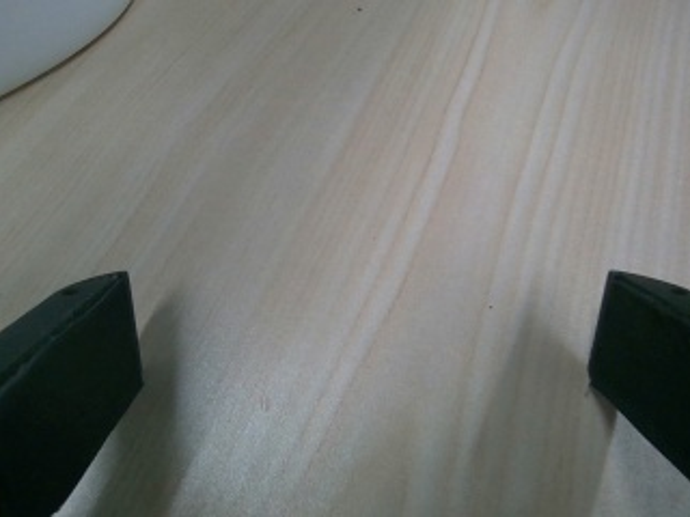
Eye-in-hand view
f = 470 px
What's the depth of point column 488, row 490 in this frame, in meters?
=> Looks like 0.091 m.
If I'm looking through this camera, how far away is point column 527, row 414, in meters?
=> 0.098 m from the camera.
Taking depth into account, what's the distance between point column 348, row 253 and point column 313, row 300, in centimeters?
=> About 1.5 cm.
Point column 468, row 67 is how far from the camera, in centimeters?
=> It's about 14.3 cm away.
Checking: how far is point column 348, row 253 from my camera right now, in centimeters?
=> I'd estimate 11.2 cm.
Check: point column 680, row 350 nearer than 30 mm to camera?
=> No
